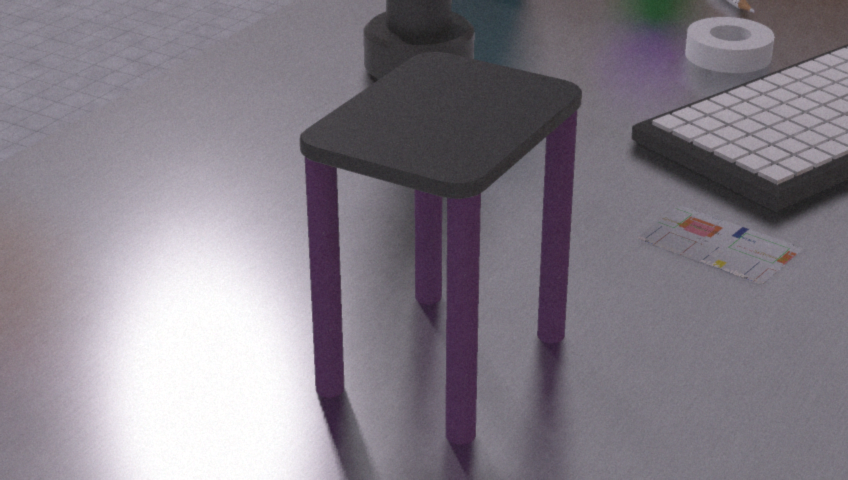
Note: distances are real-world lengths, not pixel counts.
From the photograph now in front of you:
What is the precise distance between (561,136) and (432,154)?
9.4 cm

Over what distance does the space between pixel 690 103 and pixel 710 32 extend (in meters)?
0.129

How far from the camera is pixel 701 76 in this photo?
1122 mm

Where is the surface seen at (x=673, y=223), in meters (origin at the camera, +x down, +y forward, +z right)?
(-0.010, 0.927, 0.156)

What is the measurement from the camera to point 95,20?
10.969 feet

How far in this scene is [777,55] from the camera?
3.794ft

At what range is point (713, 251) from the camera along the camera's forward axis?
89.7 cm

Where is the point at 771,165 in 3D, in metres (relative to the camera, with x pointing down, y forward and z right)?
(-0.049, 0.966, 0.227)

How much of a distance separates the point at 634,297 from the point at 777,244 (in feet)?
0.365

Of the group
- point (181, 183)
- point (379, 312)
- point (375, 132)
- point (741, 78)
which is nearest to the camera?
point (375, 132)

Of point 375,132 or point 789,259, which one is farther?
point 789,259

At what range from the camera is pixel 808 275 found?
87.5 centimetres

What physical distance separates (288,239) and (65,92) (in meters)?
2.215

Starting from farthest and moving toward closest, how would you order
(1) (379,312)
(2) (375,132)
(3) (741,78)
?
(3) (741,78) > (1) (379,312) > (2) (375,132)

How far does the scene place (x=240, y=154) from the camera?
1011 mm

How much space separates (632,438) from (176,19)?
2756 millimetres

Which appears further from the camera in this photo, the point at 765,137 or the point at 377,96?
the point at 765,137

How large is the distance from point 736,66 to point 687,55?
0.043 meters

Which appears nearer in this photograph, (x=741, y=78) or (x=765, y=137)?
(x=765, y=137)

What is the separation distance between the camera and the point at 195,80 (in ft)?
3.664

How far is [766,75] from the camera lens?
3.574ft

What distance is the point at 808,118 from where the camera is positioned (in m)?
1.020

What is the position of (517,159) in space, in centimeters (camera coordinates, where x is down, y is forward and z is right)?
(-3.8, 69.2, 4.4)
